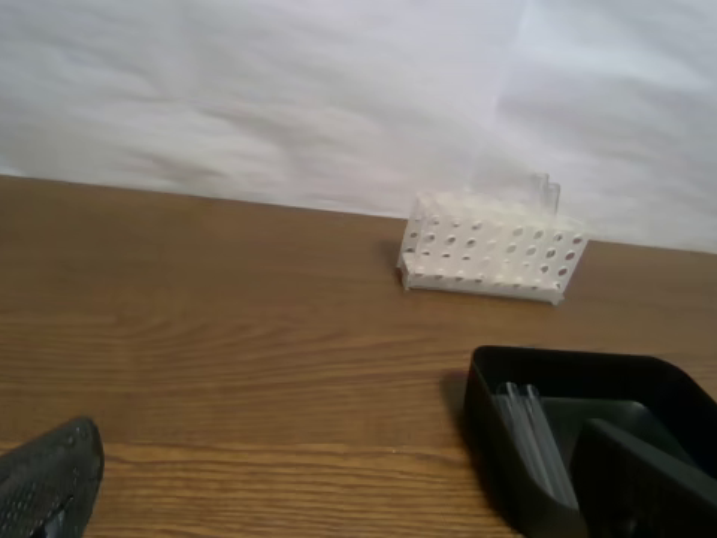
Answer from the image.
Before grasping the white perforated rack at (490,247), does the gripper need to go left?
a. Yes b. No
b

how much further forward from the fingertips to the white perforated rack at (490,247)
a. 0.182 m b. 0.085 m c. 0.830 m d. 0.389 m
d

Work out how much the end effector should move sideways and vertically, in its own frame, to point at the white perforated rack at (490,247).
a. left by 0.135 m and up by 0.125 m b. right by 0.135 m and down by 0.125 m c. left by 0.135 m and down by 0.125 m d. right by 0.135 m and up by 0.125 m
b

